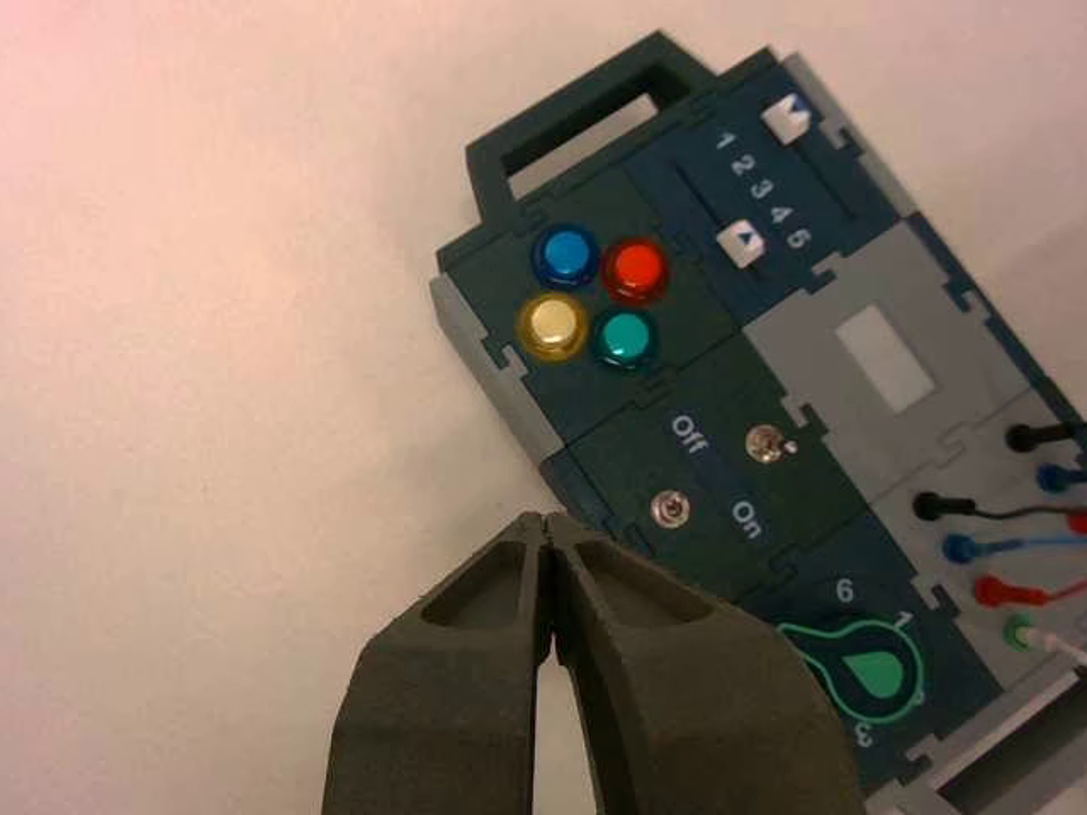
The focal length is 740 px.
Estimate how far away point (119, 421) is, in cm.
39.2
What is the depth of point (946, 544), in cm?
31.7
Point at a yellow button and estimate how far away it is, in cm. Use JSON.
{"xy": [551, 326], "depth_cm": 31.5}
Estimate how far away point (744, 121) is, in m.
0.34
